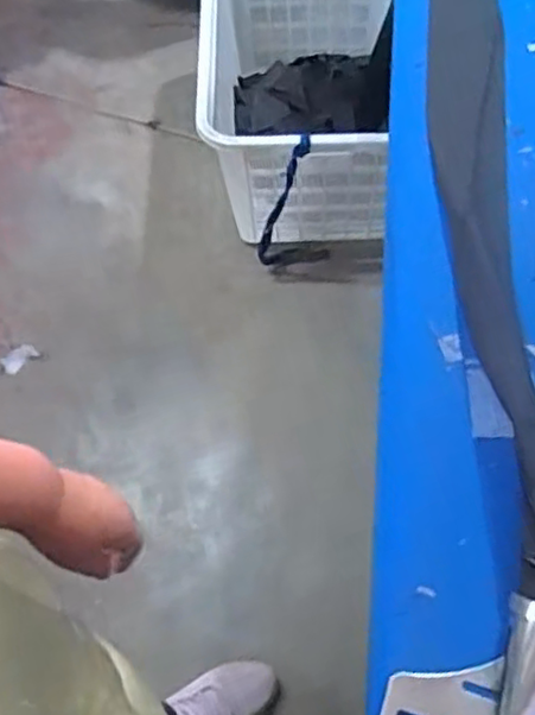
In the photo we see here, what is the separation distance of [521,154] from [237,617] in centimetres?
89.4

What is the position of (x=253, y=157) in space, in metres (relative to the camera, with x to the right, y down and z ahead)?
(-0.025, -0.371, 1.394)

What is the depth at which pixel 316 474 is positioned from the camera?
1402 millimetres

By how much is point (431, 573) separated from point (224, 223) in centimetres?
126.8

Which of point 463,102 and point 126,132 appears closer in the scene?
point 463,102

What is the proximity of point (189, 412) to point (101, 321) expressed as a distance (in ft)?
0.979

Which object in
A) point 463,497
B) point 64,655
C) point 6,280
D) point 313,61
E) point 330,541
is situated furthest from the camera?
point 313,61

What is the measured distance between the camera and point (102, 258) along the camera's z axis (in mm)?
1732

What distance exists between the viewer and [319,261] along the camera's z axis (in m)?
1.675

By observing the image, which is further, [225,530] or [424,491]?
[225,530]

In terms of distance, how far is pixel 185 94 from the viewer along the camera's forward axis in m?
1.899

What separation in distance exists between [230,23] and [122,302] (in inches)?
29.83

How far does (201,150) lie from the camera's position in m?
1.798

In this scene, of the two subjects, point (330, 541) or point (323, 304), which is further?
point (323, 304)

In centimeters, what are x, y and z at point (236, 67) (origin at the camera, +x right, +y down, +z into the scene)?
(-7.7, -73.9, 191.2)

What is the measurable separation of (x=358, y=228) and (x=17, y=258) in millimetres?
771

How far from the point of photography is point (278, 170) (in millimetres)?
1458

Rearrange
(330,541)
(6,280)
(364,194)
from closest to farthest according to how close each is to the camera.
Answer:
(330,541) < (364,194) < (6,280)

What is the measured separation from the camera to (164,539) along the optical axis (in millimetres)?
1381

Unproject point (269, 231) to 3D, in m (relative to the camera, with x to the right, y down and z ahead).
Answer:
(0.007, -0.276, 1.640)

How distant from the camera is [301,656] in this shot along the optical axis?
124.5 centimetres

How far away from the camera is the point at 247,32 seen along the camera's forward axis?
6.151 ft

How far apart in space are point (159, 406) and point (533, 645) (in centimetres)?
114.5
